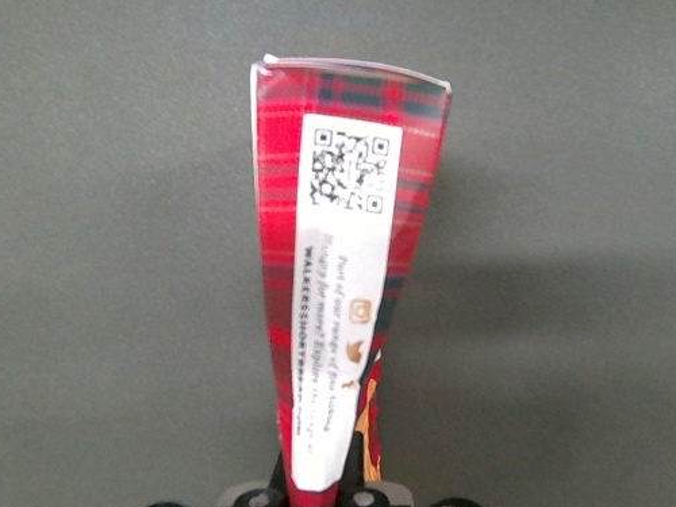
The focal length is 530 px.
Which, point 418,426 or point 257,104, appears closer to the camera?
point 257,104

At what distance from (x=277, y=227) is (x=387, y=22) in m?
0.13

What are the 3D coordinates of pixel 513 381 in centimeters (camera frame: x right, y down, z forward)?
(7.4, 5.4, 21.5)

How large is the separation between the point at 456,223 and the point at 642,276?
8.0cm

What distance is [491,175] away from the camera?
0.21 meters

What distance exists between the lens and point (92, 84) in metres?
0.21

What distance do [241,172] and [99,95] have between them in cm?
6.3

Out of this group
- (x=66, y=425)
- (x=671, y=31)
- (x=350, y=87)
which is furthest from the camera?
(x=66, y=425)

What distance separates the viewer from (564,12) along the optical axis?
0.657 feet

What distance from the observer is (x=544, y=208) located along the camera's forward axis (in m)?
0.21

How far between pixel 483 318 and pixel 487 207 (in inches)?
1.78

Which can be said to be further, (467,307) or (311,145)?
(467,307)

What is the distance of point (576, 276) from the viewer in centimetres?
21.0

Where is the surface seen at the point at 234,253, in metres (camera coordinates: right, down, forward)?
(-0.042, 0.000, 0.216)

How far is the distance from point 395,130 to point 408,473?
0.17 meters

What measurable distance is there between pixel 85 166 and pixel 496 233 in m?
0.17

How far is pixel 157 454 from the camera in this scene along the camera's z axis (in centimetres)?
22.7

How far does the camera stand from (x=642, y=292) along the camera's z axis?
0.21m

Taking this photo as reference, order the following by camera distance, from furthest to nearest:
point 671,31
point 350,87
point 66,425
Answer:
point 66,425
point 671,31
point 350,87

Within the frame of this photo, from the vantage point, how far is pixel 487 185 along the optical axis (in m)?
0.21

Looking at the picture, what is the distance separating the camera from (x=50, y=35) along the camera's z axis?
0.21 m

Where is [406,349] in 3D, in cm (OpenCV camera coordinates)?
(2.9, 4.0, 21.6)
